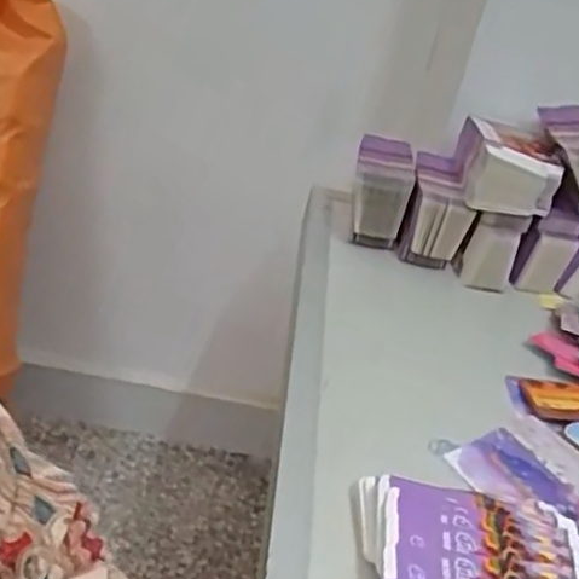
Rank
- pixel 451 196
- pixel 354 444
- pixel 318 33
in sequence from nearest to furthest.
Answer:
pixel 354 444 < pixel 451 196 < pixel 318 33

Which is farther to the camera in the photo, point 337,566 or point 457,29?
point 457,29

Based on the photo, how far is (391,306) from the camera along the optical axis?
0.77m

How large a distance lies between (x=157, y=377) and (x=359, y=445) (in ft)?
2.93

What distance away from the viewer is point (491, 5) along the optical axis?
0.92 m

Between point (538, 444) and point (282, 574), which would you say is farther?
point (538, 444)

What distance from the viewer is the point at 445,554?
46.9 centimetres

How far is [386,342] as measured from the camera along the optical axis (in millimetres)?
710

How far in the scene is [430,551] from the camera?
1.534 feet

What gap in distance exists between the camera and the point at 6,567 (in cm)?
31.3

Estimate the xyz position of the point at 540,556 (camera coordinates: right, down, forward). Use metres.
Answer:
(0.152, 0.161, 0.485)

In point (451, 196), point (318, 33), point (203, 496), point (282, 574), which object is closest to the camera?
point (282, 574)

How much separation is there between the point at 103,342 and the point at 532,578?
3.626 feet

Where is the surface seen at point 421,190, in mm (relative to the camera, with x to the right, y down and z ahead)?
(129, -97, 777)

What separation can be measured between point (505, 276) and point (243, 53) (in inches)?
25.76

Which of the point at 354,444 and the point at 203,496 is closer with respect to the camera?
the point at 354,444

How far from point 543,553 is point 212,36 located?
1.02 meters

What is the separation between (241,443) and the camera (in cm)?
142.5

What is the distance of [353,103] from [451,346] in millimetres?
621

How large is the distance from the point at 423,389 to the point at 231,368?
2.716 ft

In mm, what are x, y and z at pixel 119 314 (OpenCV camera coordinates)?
(-314, 47, 1480)

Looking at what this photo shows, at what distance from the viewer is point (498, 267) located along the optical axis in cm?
82.5

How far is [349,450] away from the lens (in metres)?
0.59
